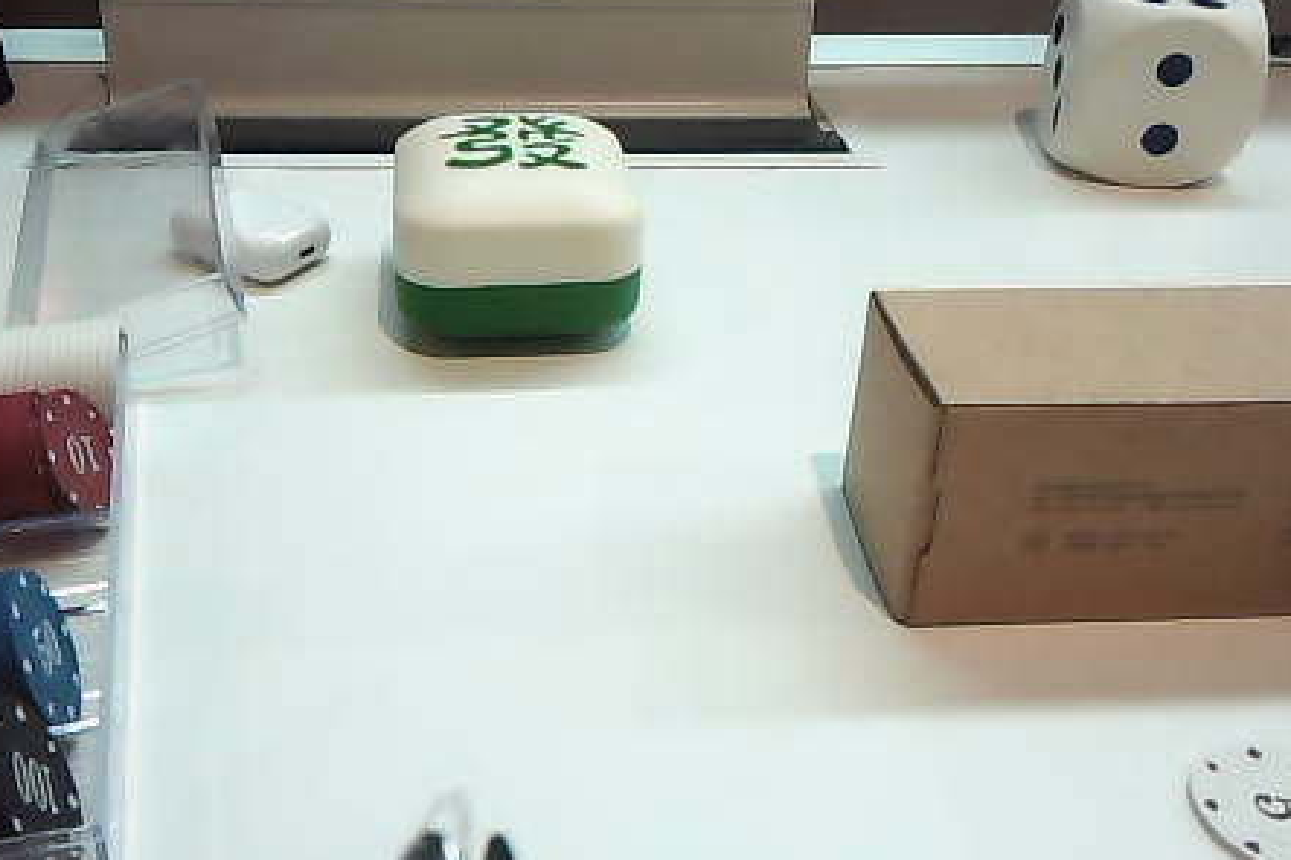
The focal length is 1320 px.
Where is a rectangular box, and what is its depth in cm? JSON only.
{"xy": [1263, 445], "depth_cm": 32.5}
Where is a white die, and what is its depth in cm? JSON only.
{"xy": [1152, 97], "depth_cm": 59.1}
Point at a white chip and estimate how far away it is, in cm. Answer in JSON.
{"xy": [1269, 806], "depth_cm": 29.3}
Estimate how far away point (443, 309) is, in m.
0.45
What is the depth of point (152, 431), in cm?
41.5
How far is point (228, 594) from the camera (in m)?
0.35
